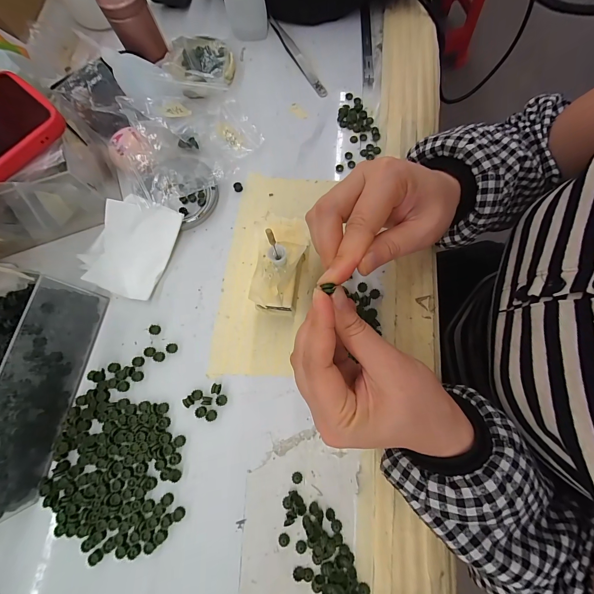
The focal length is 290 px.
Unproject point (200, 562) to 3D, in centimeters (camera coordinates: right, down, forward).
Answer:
(-7.2, 19.9, 22.7)

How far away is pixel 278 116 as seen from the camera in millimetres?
308

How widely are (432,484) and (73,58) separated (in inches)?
22.06

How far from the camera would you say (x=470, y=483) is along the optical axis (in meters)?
0.169

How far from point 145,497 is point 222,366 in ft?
0.370

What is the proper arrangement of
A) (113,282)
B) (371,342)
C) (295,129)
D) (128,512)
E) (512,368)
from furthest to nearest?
1. (295,129)
2. (113,282)
3. (128,512)
4. (512,368)
5. (371,342)

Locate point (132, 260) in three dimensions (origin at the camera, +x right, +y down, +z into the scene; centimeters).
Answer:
(-15.3, -3.5, 27.9)

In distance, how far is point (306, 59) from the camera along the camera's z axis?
327 millimetres

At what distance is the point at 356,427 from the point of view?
0.524ft

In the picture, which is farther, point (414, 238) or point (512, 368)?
point (512, 368)

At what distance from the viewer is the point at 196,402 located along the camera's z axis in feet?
0.819

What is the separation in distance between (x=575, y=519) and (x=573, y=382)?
0.112 m

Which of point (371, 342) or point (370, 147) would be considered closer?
point (371, 342)

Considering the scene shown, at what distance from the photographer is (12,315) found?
0.258 meters

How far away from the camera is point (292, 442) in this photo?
241mm

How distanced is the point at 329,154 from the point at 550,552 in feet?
1.178

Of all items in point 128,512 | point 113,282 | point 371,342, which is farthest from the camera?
point 113,282

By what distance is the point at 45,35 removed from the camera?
1.182 ft

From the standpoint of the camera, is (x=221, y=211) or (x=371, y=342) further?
(x=221, y=211)

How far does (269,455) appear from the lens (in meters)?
0.240

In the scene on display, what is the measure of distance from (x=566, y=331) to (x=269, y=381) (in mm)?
217

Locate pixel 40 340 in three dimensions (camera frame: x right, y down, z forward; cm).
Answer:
(-22.9, 3.9, 27.4)

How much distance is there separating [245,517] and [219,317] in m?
0.160
